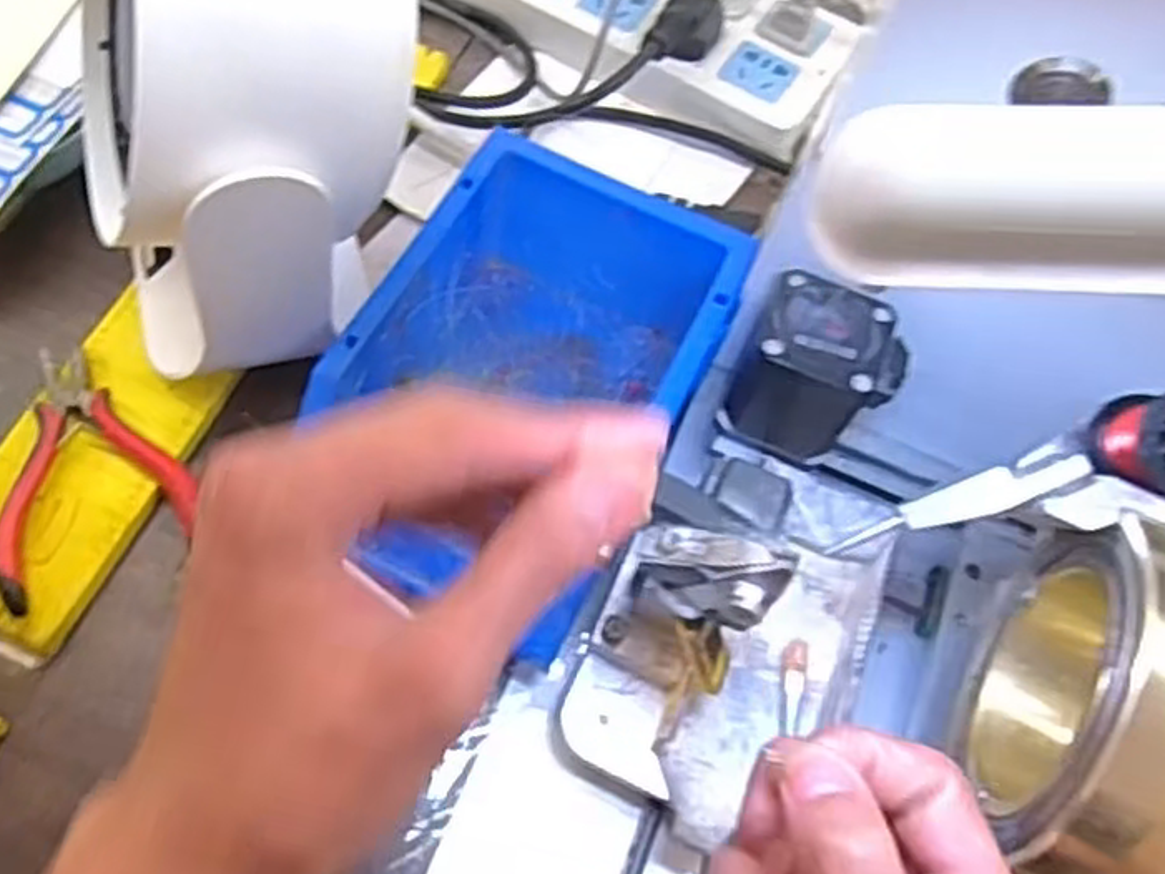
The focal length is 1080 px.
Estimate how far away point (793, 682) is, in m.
0.377
